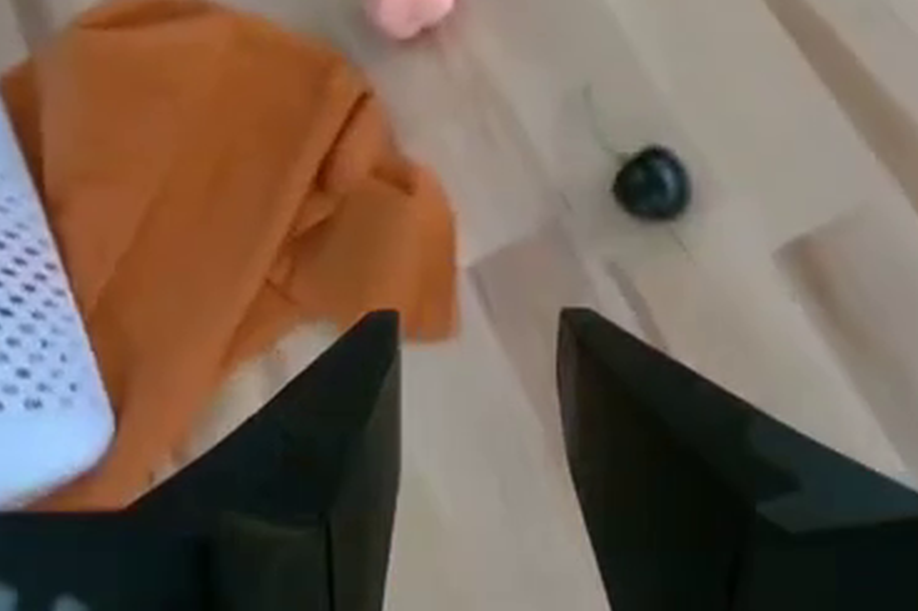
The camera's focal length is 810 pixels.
Wiping the photo from its right edge toward its left edge, which gets reached sooner, the dark cherry near x=654, y=178 or the pale pink ball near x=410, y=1?
The dark cherry
In the camera image, which way does the gripper travel when it goes straight from the pale pink ball over to the dark cherry near x=654, y=178: left or right?
Right
Were the photo printed and hung upside down on a wall, which of the pale pink ball or the dark cherry near x=654, y=178 would be seen nearer the floor?
The pale pink ball
